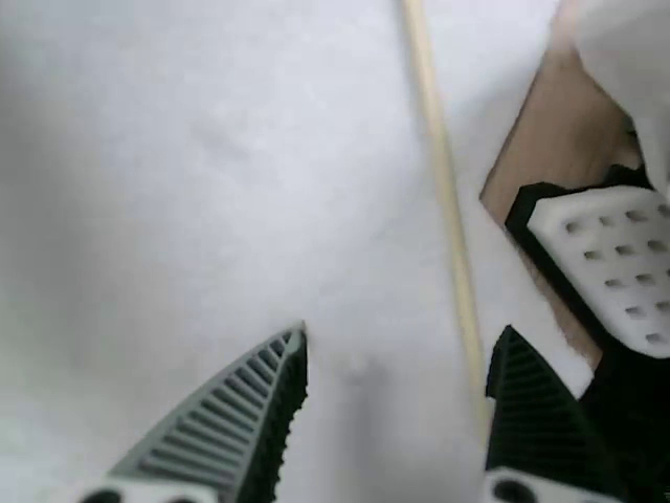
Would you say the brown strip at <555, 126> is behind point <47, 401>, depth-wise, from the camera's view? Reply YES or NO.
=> NO
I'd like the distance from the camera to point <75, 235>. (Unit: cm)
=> 16.5
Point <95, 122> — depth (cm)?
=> 15.7
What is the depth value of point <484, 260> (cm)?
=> 15.7
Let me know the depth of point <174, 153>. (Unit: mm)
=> 157
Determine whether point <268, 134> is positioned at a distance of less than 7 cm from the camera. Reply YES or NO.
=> NO
